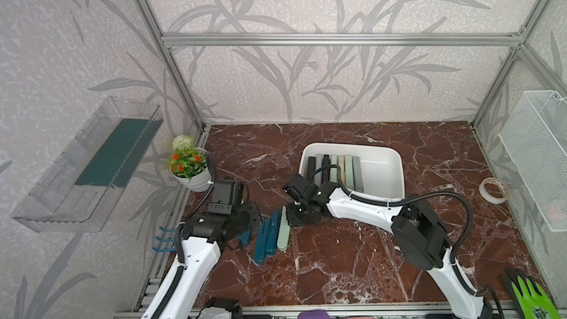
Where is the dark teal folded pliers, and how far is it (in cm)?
(265, 229), 91.2 cm
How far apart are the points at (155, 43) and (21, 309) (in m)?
0.760
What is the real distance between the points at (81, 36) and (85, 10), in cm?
6.8
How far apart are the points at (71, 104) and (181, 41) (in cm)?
40.5
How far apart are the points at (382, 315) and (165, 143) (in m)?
0.890
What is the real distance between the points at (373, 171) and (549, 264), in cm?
59.6
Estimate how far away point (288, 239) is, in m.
0.901
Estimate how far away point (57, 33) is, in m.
0.618
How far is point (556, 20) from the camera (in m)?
0.848
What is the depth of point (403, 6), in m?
0.906
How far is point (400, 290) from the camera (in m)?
0.817
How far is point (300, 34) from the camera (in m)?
0.964
